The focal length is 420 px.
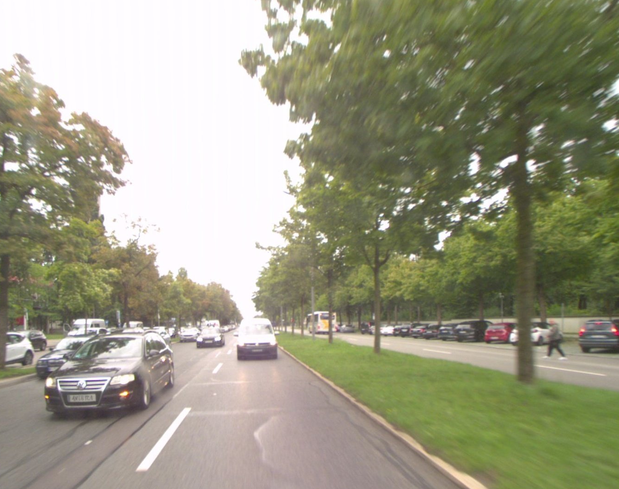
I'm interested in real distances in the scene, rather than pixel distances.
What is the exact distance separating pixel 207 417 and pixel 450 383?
5.29m

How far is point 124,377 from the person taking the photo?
6.72 meters

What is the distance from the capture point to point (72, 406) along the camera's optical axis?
6012 millimetres

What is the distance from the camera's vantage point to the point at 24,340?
51.7ft

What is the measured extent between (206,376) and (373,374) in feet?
17.4

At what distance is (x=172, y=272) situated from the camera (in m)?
41.2

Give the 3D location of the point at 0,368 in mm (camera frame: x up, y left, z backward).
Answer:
(-3844, 9988, -11763)

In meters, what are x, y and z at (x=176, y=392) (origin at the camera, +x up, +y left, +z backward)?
(-3.59, 3.30, -9.51)

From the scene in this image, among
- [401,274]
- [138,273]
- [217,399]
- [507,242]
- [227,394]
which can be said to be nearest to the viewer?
[217,399]

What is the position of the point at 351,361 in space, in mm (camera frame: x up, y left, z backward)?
(-3991, -1341, -14171)

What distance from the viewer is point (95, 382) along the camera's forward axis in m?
6.32

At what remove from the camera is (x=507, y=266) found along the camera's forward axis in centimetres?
3462

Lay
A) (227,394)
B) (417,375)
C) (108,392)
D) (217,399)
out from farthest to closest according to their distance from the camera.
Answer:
(417,375), (227,394), (217,399), (108,392)

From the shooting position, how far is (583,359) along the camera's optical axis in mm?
19755

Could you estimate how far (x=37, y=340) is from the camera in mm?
27145

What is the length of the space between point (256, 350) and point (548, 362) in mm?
11552

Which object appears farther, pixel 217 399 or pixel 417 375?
pixel 417 375

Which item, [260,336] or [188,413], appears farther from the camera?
[260,336]

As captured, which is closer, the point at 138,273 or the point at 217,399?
the point at 217,399

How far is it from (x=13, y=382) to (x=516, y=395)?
43.4 feet

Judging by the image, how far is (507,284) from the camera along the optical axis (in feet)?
125

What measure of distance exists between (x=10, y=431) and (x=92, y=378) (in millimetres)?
1722

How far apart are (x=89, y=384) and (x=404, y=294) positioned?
5323cm
